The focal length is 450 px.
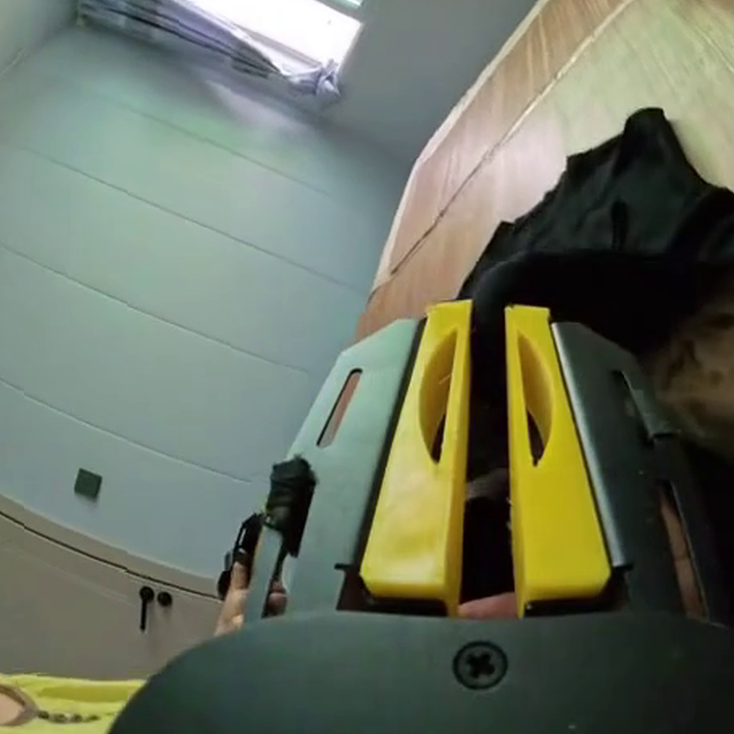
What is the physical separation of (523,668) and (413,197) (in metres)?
2.08

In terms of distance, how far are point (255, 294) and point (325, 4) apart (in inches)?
76.24

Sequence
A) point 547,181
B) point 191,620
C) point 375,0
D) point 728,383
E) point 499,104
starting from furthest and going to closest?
point 375,0
point 191,620
point 499,104
point 547,181
point 728,383

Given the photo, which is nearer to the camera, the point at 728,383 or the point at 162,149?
the point at 728,383

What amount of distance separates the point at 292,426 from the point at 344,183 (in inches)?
67.65

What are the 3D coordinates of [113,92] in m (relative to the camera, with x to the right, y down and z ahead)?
(-1.815, -1.728, 2.512)

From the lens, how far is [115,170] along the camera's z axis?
7.798 feet

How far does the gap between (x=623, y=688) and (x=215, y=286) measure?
100.65 inches

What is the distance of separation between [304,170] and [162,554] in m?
2.41

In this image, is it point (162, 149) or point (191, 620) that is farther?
point (162, 149)

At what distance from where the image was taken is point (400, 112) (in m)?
2.90

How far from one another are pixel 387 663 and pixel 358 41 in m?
3.27

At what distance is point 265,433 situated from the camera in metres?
2.25

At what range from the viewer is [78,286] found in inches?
83.40

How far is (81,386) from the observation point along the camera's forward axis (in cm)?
199.3

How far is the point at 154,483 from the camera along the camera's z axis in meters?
1.99

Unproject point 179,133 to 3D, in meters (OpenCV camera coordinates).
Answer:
(-1.282, -1.442, 2.617)

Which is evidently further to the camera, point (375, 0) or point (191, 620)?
point (375, 0)

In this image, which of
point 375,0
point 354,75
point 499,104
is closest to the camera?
point 499,104

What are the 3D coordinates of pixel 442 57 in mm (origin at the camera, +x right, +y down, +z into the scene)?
(389, -1964, 2433)

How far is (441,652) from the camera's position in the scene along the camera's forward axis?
0.05 meters

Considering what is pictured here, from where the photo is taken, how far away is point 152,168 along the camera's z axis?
2472 millimetres

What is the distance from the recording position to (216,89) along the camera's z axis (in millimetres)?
2829
